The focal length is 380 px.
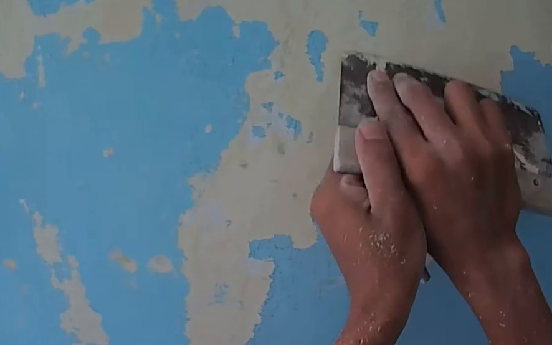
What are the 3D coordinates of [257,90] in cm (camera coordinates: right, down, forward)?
(-1.5, -6.6, 30.1)

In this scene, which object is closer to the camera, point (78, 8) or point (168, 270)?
point (78, 8)

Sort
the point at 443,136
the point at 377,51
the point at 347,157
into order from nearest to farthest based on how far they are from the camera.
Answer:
the point at 443,136 < the point at 347,157 < the point at 377,51

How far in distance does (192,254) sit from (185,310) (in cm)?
5.9

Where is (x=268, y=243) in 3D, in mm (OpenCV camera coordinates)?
(-7, 62, 331)

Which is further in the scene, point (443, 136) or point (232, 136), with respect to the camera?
point (232, 136)

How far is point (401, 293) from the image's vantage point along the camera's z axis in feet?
0.725

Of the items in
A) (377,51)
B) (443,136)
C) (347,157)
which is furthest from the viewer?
(377,51)

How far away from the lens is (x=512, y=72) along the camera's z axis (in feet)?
1.003

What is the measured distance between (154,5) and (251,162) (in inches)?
6.05

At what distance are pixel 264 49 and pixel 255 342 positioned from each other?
0.272m

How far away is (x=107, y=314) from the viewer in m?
0.333

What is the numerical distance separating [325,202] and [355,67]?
120 mm

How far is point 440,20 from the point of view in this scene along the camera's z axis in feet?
0.962

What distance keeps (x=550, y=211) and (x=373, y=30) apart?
20.3cm

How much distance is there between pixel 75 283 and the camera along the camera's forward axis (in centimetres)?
32.3

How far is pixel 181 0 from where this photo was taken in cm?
27.6

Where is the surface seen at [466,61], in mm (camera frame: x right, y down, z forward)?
(165, -106, 302)

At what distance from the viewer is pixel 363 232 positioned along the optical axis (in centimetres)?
22.4

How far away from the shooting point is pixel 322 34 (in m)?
0.293

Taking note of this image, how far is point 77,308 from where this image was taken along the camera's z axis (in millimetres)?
328

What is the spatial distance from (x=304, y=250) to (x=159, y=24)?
0.229 metres

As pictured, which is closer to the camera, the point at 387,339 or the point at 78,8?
the point at 387,339
